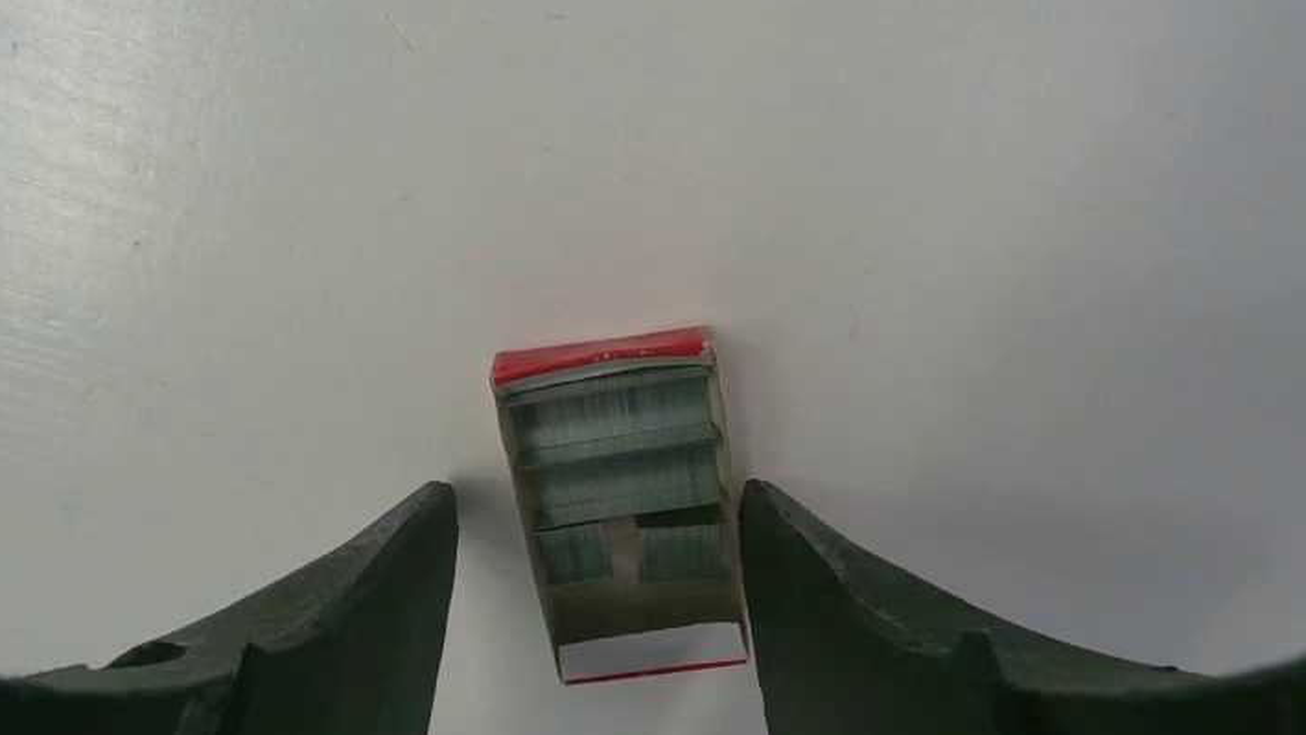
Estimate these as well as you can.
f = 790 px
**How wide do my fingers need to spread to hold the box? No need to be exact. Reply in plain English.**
The width of the box is 38 millimeters.

